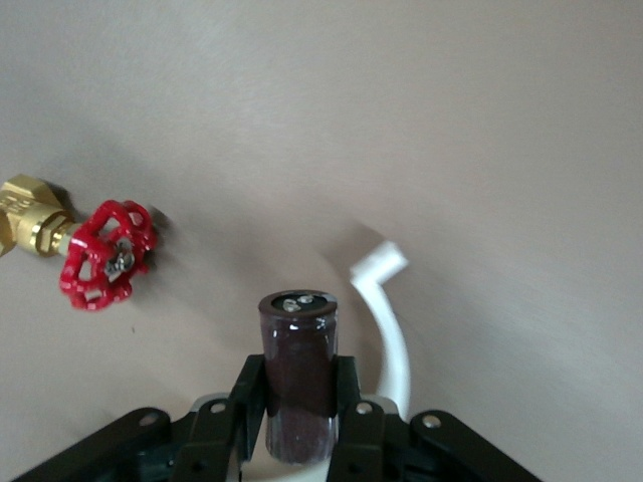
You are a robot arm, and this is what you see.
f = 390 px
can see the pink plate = false
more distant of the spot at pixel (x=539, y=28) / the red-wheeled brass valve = spot at pixel (x=539, y=28)
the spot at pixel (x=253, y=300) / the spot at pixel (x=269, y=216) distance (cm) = 5
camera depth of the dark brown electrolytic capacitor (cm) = 14
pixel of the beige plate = not visible
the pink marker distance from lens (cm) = pink marker not visible
